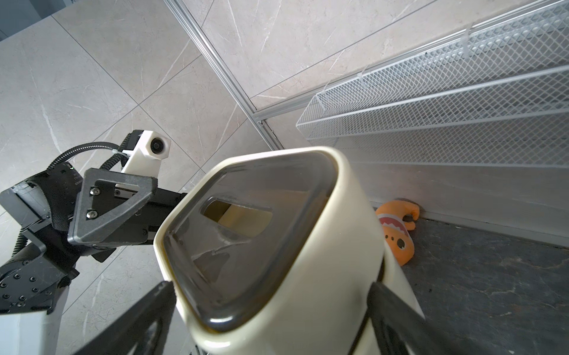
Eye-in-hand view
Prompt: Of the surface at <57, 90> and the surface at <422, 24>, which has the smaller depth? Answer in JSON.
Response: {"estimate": "surface at <422, 24>"}

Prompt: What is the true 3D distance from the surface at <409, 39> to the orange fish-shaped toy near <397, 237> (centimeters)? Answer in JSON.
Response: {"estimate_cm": 39.2}

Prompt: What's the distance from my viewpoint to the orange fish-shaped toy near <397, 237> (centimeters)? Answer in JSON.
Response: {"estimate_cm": 48.8}

